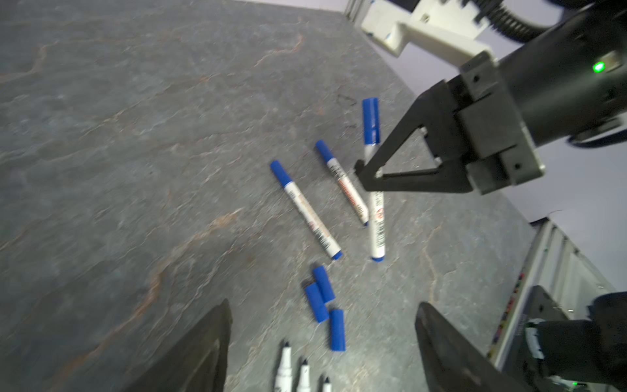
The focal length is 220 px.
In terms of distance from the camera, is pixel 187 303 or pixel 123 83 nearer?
pixel 187 303

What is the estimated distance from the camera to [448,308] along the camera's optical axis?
11.38 inches

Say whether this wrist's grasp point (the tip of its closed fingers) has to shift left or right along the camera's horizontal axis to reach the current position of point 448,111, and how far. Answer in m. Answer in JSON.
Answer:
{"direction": "right", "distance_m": 0.079}

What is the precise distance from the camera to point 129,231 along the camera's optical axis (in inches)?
7.92

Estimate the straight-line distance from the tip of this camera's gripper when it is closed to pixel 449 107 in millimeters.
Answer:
131

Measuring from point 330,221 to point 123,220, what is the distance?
21.3cm

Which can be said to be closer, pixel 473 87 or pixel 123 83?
pixel 473 87

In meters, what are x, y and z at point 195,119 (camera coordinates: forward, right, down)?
(0.282, -0.157, -0.088)

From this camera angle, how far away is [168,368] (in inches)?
2.62

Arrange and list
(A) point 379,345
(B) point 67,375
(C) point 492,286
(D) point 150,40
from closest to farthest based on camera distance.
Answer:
1. (B) point 67,375
2. (A) point 379,345
3. (D) point 150,40
4. (C) point 492,286

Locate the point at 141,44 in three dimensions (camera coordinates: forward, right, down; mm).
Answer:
(307, -246, -193)

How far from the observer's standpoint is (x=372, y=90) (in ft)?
1.572

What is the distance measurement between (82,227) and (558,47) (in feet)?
1.134

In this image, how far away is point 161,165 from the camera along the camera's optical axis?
24.0 centimetres

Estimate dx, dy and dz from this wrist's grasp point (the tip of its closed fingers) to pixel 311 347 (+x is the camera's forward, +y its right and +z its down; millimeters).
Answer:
(117, -5, 87)

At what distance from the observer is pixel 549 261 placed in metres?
0.427

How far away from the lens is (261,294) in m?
0.216

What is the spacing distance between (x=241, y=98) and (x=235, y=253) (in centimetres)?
21.6

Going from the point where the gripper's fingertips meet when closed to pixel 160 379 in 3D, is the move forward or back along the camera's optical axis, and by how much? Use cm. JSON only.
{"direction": "back", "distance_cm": 3.0}

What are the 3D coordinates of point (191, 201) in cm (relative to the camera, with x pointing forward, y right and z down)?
(23.3, -13.4, 0.8)

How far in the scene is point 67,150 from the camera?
0.214 metres

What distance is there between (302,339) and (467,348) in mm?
181

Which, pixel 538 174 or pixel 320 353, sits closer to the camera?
pixel 538 174

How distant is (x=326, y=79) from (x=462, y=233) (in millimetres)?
358

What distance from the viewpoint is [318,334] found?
0.219 meters

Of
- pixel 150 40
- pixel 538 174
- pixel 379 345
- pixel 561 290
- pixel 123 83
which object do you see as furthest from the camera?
pixel 561 290

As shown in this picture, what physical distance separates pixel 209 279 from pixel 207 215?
6.2 cm
